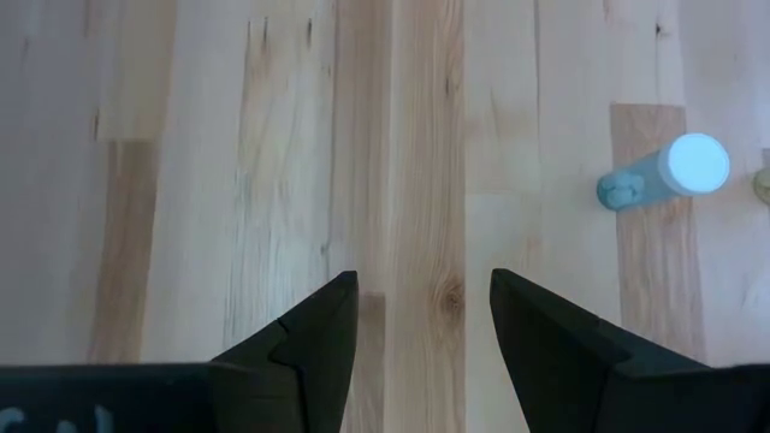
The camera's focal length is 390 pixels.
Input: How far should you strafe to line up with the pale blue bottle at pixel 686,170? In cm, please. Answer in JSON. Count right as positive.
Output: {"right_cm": 11.7}
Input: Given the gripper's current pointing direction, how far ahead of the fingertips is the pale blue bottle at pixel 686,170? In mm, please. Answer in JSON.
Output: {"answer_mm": 66}
